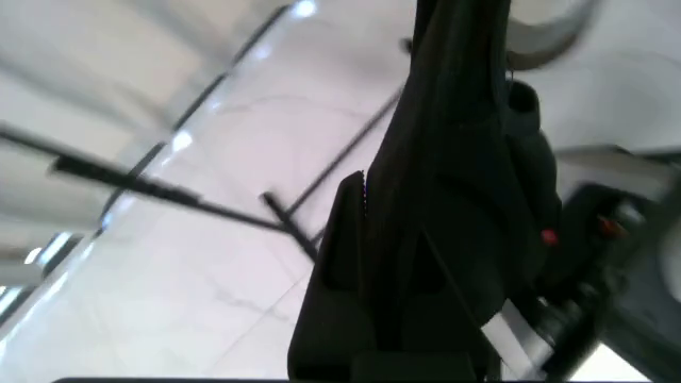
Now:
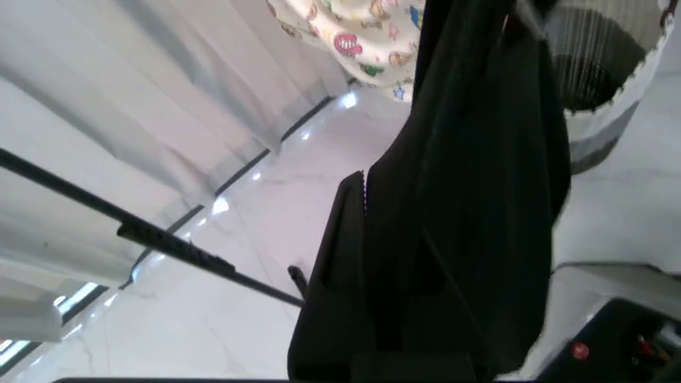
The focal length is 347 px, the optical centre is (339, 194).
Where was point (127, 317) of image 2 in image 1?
[107, 264]
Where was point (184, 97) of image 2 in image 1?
[114, 18]
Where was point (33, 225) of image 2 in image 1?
out of view
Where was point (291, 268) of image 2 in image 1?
[265, 194]
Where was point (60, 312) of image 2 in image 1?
[39, 264]
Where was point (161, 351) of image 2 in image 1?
[148, 291]
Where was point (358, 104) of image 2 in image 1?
[316, 11]
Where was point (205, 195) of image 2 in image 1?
[163, 131]
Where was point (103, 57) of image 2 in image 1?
out of view
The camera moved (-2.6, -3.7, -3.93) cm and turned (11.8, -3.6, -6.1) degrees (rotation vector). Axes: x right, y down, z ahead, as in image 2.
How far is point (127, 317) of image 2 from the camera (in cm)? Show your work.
Match in image 1: (107, 264)
Lens distortion: small
With the camera's turn undone = (107, 264) rotated by (-11.8, 3.6, 6.1) degrees = (115, 313)
Parallax in x = 115 - 127 = -12 px
Pixels from centre = 115 - 339 = -224 px
Depth = (focal length × move right - pixels from centre × move ahead) / parallax = (347 × (-2.6) - (-224) × (-3.93)) / (-12) = (-902.2 - 880.32) / (-12) = -1782.52 / (-12) = 148.5 cm
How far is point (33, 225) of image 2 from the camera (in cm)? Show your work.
Match in image 1: out of view, so can't triangulate
Depth by eye ≈ 128.4 cm
